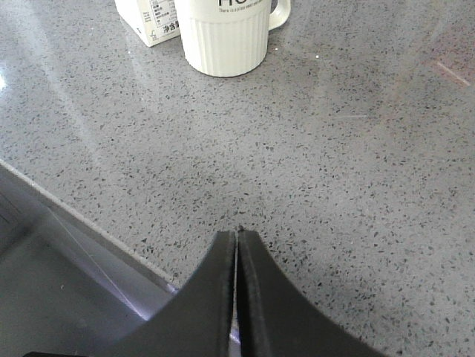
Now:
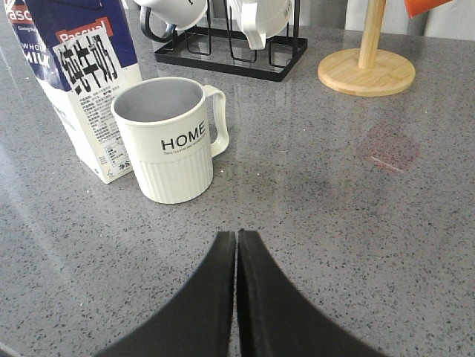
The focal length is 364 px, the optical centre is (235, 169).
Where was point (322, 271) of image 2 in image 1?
[378, 165]
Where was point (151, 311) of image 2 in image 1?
[192, 178]
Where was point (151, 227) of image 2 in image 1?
[195, 98]
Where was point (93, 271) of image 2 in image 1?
[133, 132]
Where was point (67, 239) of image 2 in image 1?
[107, 98]
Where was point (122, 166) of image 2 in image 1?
[166, 29]
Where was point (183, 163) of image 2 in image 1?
[238, 28]
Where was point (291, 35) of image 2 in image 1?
out of view
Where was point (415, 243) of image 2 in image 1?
out of view
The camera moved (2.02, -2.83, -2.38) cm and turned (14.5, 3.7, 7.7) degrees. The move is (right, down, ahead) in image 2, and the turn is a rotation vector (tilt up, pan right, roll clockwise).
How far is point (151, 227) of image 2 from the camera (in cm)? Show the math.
Same point in image 1: (195, 98)
Lens distortion: small
Corrected for the turn = (195, 98) rotated by (-14.5, -3.7, -7.7) degrees = (169, 198)
Shift in y = 198 - 227 = -29 px
Pixels from centre = 198 - 169 = 29 px
Depth = (focal length * move down - pixels from centre * move ahead) / shift = (364 * (-2.83) - 29 * (-2.38)) / (-29) = (-1030.12 - (-69.02)) / (-29) = -961.1 / (-29) = 33.1 cm
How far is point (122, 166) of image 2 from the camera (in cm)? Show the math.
Same point in image 1: (166, 29)
Lens distortion: small
Corrected for the turn = (166, 29) rotated by (-14.5, -3.7, -7.7) degrees = (135, 137)
Shift in y = 137 - 166 = -29 px
Pixels from centre = 137 - 169 = -32 px
Depth = (focal length * move down - pixels from centre * move ahead) / shift = (364 * (-2.83) - (-32) * (-2.38)) / (-29) = (-1030.12 - 76.16) / (-29) = -1106.28 / (-29) = 38.1 cm
